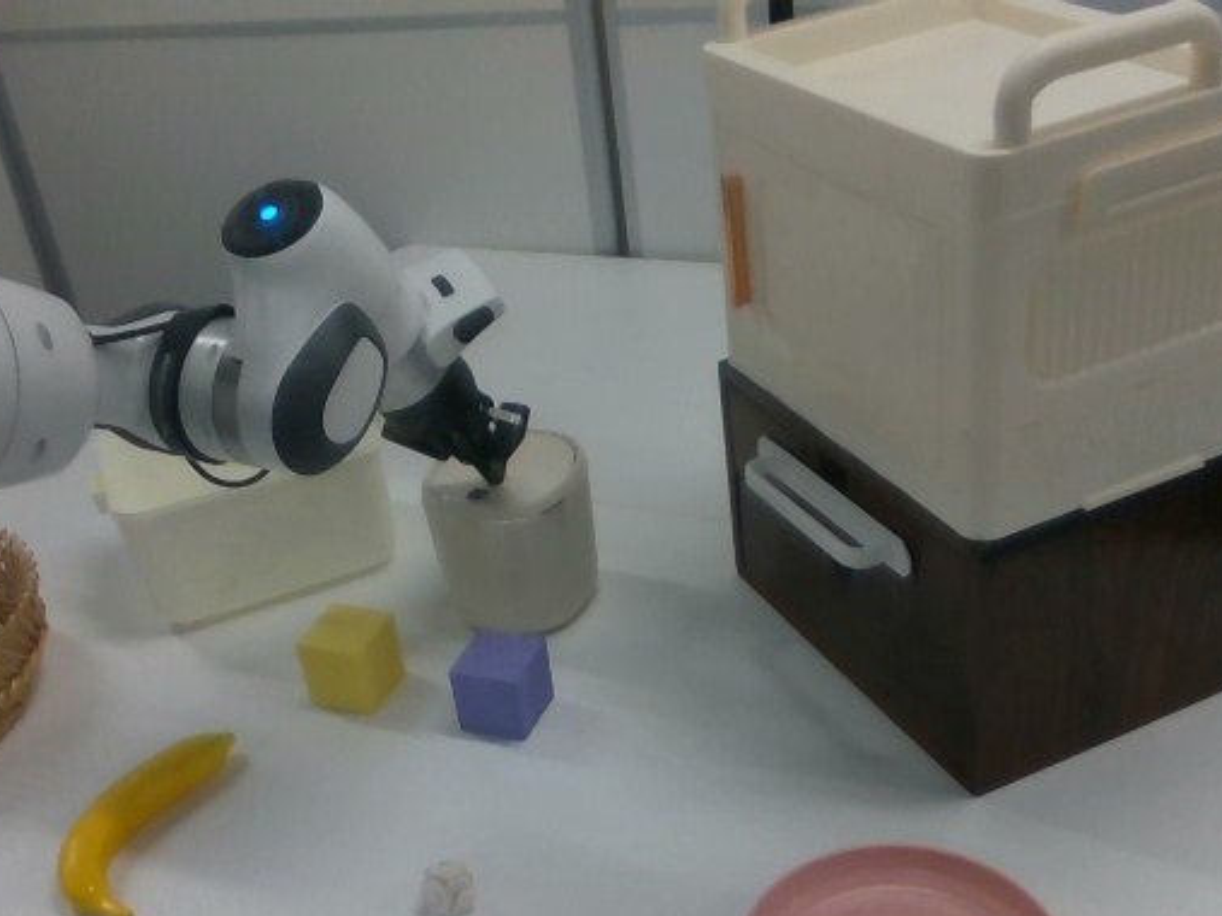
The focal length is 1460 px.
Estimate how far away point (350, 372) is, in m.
0.926
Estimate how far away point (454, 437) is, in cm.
112.6
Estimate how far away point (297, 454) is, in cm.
92.1
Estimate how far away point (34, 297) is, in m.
0.727
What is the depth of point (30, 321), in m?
0.710
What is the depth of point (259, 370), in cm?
90.5
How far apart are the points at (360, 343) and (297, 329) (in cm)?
4.2
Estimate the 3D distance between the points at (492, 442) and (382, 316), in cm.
21.8
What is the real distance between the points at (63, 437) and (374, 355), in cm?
25.8
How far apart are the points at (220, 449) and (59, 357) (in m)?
0.225
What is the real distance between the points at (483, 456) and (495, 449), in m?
0.015
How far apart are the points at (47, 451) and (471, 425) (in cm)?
43.3
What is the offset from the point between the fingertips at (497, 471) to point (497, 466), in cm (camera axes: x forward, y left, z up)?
-2.7, -0.2, 0.2
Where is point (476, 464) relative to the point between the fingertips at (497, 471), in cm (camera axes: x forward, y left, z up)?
-3.4, 1.6, 0.3
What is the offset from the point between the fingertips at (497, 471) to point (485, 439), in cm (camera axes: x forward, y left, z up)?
-4.6, 0.7, 2.2
